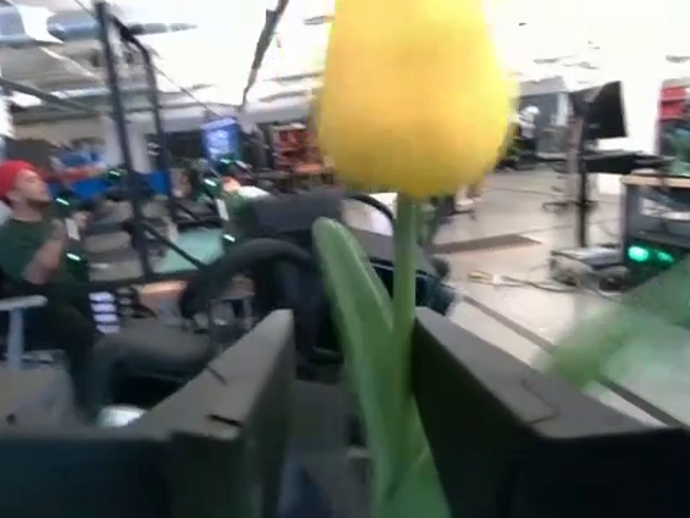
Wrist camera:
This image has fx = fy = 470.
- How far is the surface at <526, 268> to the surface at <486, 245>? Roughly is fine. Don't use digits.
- Eighty-eight centimetres.
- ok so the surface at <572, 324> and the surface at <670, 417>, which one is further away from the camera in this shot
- The surface at <572, 324>.
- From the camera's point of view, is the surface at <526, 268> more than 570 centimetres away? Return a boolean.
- False
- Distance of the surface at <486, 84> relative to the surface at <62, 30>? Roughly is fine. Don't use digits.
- Five hundred sixty-five centimetres.
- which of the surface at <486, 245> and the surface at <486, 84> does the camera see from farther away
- The surface at <486, 245>.
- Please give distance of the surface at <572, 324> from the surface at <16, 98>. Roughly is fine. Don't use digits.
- Five hundred thirty-eight centimetres.
